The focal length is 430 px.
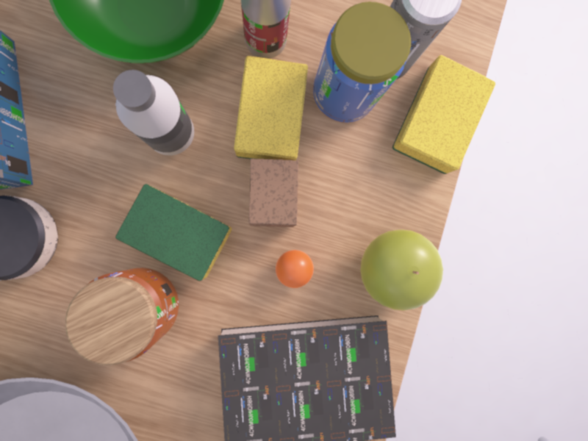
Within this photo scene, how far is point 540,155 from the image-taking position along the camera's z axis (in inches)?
46.01

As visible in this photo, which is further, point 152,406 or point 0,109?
point 152,406

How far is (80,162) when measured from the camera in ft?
1.517

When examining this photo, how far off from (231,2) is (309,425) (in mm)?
466

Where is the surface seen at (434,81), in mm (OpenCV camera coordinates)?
(151, -149, 459)

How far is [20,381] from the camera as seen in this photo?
1.327 ft

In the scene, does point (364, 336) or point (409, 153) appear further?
point (409, 153)

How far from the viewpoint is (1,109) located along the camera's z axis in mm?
418

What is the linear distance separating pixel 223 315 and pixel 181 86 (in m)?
0.258

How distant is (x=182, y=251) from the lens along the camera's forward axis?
426 millimetres

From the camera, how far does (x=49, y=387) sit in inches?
16.84

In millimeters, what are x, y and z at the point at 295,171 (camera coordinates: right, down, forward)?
(1, -47, 412)

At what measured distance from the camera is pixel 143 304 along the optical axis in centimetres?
36.5

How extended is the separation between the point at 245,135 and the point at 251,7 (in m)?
0.119

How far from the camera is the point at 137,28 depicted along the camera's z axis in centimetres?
47.0

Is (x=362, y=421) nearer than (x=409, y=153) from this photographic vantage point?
Yes

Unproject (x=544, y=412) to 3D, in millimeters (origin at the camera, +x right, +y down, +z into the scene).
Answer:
(667, 512, 1134)

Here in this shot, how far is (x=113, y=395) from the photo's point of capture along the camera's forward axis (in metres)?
0.453

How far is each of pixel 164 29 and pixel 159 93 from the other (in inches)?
6.12

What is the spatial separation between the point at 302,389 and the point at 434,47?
409mm

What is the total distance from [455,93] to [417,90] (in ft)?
0.150
